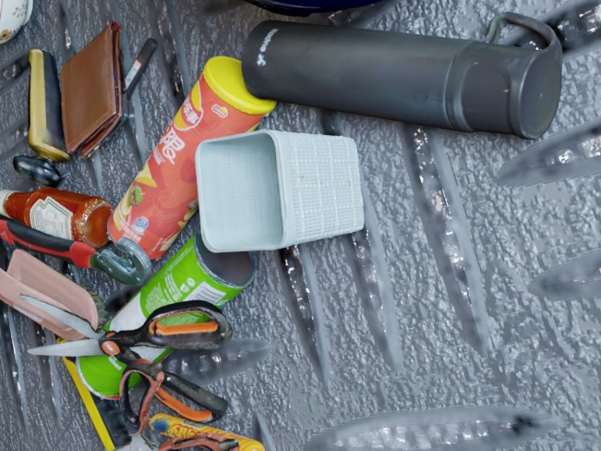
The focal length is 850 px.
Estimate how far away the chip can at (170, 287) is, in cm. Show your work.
Edges: (96, 396), (241, 252)
Actual span across the line of sight ≈ 20.2 cm
Apparent span = sqrt((241 - 96)^2 + (396 - 252)^2) = 204 px
Depth = focal length * actual span / apparent span = 850 * 20.2 / 204 = 84.2 cm
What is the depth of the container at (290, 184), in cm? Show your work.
Edges: (197, 193), (362, 193)
Actual span across the line of sight ≈ 13.3 cm
Apparent span = 362 - 197 = 165 px
Depth = focal length * actual span / apparent span = 850 * 13.3 / 165 = 68.5 cm
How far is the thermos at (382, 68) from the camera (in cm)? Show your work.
Edges: (244, 43), (561, 80)
Actual span across the line of sight ≈ 24.2 cm
Apparent span = sqrt((561 - 244)^2 + (80 - 43)^2) = 319 px
Depth = focal length * actual span / apparent span = 850 * 24.2 / 319 = 64.5 cm
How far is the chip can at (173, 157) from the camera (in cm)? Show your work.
Edges: (241, 64), (111, 239)
Actual span across the line of sight ≈ 20.7 cm
Apparent span = sqrt((241 - 111)^2 + (239 - 64)^2) = 218 px
Depth = focal length * actual span / apparent span = 850 * 20.7 / 218 = 80.7 cm
